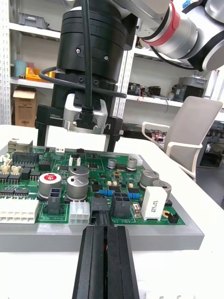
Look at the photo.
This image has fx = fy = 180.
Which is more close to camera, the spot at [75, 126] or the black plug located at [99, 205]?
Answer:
Depth-wise, of the spot at [75, 126] and the black plug located at [99, 205], the nearer is the black plug located at [99, 205].
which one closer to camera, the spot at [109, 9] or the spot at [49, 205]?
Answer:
Weighing the spot at [109, 9] against the spot at [49, 205] for camera distance, the nearer is the spot at [49, 205].
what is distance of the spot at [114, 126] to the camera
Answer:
In camera coordinates, the spot at [114, 126] has a depth of 9.4 inches.
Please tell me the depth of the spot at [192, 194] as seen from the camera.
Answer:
The depth of the spot at [192, 194] is 19.8 inches.
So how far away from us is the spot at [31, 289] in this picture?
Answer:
The estimated depth of the spot at [31, 289] from the camera is 5.3 inches.
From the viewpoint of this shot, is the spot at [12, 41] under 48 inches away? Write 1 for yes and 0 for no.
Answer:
0
